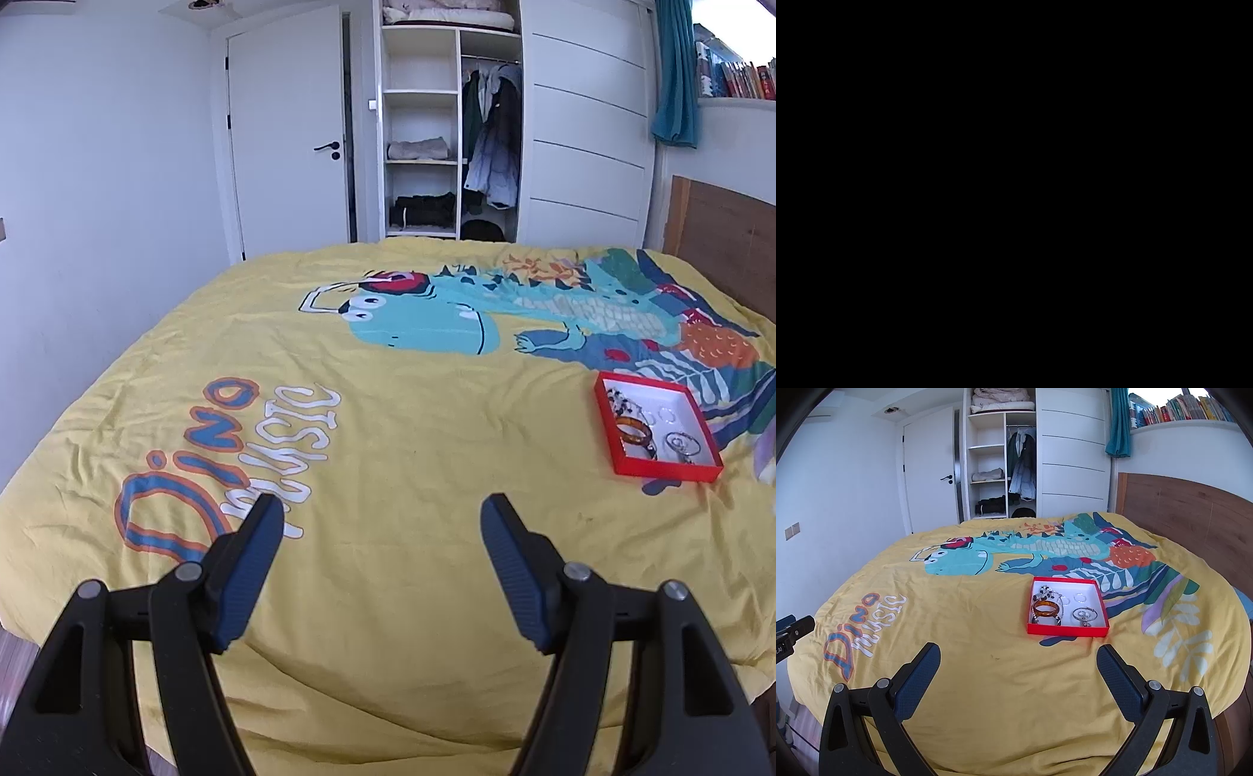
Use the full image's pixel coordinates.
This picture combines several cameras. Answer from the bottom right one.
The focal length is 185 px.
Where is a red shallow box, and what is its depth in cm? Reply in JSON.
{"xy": [1103, 609], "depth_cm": 46.4}
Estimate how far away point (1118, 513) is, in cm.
136.0
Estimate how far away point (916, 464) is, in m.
1.67
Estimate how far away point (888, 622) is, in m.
0.46
